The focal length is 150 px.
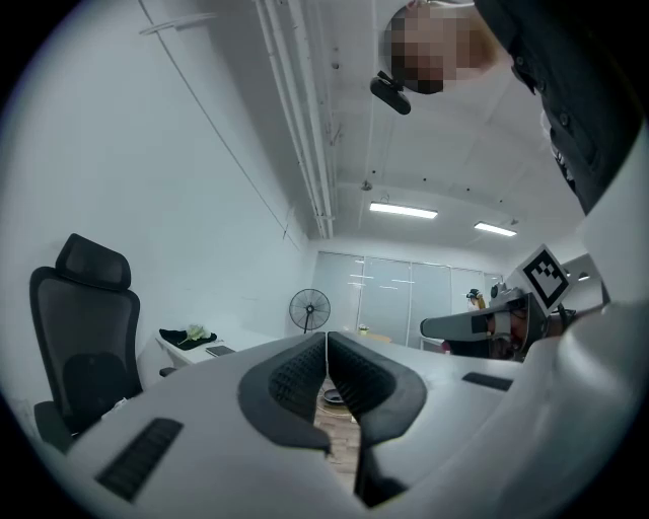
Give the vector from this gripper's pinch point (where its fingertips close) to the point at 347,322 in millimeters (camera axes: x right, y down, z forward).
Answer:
(467, 1239, 2871)

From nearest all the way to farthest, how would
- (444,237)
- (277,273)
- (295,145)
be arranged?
(295,145), (277,273), (444,237)

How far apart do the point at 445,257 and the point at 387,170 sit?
2.40 metres

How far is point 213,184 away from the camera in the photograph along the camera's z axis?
0.91m

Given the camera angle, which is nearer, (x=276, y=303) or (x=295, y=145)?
(x=295, y=145)

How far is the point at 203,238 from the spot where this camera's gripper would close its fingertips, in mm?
1191

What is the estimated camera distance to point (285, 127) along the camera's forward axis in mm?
1655

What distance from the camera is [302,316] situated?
2795mm

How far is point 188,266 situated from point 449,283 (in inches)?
170.30

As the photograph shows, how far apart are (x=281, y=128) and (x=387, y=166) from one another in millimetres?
1947

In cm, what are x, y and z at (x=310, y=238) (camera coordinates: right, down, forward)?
(-30.7, -48.6, 356.0)

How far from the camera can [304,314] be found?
2806 millimetres

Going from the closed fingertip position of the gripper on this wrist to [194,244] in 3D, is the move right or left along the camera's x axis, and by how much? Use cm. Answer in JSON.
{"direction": "left", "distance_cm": 87.4}

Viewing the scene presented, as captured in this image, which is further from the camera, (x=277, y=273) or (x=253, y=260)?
(x=277, y=273)

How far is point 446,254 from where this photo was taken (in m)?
3.10

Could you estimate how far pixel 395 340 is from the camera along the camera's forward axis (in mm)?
2766

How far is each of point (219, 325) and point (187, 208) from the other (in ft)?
3.22

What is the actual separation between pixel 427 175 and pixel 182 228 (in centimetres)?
359.9

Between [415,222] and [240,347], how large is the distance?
4.04 metres

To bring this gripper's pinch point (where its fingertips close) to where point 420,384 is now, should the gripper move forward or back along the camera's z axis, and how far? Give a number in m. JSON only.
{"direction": "back", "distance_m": 0.064}

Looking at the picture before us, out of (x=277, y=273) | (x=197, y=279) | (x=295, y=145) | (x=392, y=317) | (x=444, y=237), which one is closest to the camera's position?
(x=197, y=279)

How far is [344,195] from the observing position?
3185mm

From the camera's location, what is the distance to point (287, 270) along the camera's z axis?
8.351 feet

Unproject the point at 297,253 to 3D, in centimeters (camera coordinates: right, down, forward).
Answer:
(-50.9, -10.7, 294.5)

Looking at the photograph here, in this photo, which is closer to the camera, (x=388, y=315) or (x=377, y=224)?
(x=388, y=315)

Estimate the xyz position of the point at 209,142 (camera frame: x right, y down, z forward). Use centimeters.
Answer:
(-78.4, -80.4, 75.3)

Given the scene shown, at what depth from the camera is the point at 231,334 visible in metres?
1.12
